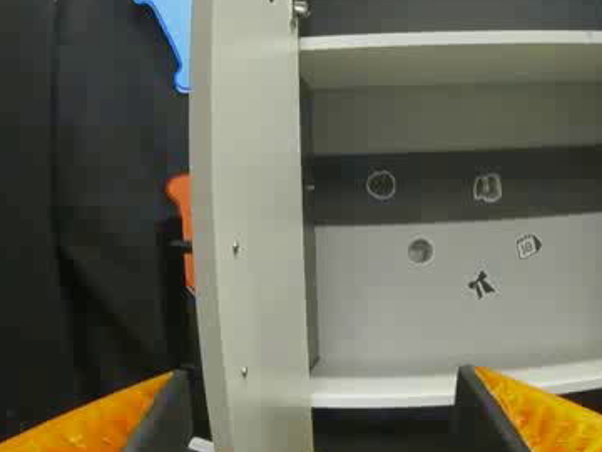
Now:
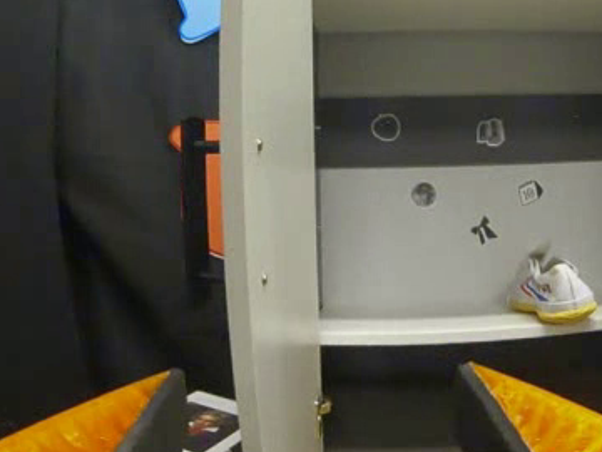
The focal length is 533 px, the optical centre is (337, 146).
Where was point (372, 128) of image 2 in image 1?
[366, 185]
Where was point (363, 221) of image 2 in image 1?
[358, 278]
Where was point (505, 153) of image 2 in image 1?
[503, 207]
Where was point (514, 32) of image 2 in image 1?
[511, 83]
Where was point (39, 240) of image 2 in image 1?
[36, 289]
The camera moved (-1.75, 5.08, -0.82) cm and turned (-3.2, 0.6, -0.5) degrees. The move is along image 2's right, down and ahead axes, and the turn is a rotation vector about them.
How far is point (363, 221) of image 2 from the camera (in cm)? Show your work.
Same point in image 1: (358, 278)
Lens distortion: too large to triangulate
Estimated depth ≈ 80.2 cm
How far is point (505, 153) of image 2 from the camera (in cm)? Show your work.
Same point in image 1: (503, 207)
Lens distortion: too large to triangulate
Estimated depth ≈ 79.5 cm
